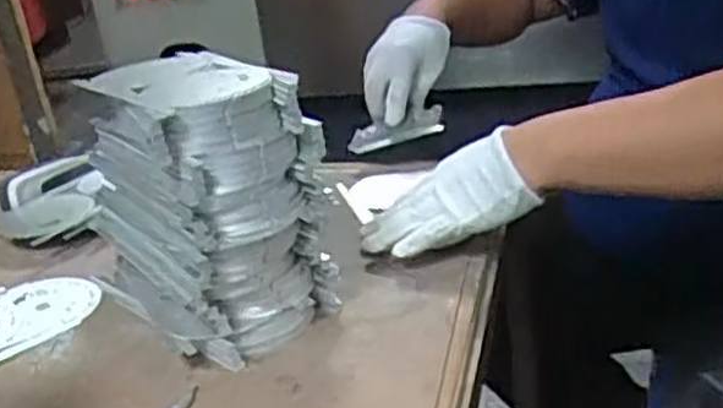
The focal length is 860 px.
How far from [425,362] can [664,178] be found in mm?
239

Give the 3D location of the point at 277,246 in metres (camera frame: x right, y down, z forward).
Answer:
(-0.062, 0.031, 0.629)

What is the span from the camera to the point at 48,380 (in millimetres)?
649

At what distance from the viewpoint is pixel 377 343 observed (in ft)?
2.025

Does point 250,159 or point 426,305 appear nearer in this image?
point 250,159

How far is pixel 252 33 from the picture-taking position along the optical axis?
1.992 meters

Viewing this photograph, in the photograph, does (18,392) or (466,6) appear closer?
(18,392)

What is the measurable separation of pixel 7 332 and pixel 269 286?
0.240m

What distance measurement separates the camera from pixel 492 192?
0.699 m

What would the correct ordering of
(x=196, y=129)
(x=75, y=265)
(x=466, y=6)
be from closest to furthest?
(x=196, y=129)
(x=75, y=265)
(x=466, y=6)

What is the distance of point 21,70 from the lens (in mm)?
1084

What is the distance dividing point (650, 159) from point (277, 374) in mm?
323

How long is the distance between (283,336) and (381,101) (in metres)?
0.371

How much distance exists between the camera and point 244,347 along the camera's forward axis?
0.633 meters

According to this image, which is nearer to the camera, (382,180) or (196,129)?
(196,129)

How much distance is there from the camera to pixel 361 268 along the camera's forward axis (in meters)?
0.742

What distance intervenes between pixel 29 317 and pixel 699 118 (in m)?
0.562

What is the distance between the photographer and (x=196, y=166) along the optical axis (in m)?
0.589

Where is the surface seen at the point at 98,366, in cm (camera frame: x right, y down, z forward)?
(-20.0, 12.3, 65.5)

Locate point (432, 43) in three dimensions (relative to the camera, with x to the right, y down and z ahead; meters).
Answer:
(0.079, -0.178, 0.948)

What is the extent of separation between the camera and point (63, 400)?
62.2 cm

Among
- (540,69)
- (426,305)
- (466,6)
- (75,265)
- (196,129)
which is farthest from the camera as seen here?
(540,69)

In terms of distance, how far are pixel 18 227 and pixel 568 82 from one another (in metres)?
1.093
